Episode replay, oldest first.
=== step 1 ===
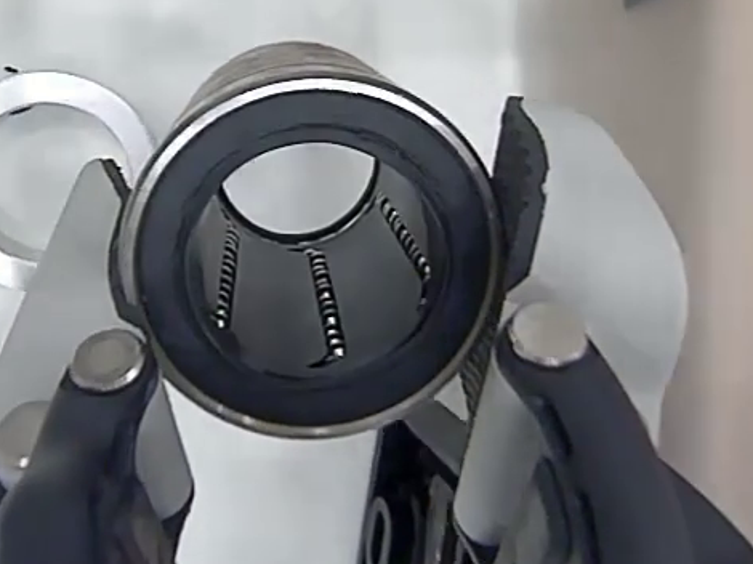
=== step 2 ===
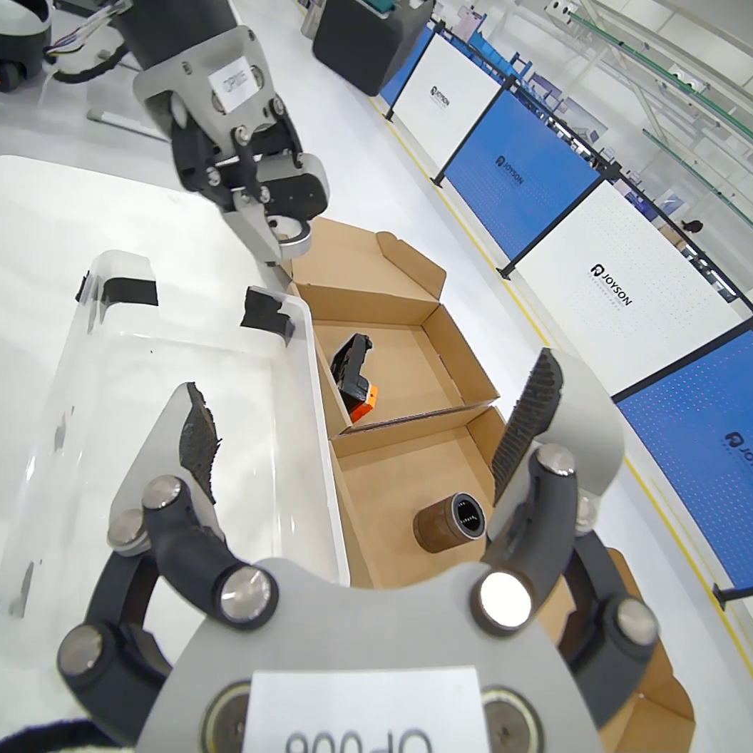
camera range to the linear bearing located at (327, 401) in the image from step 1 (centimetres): 10.8
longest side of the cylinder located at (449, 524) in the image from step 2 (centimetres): 8.3
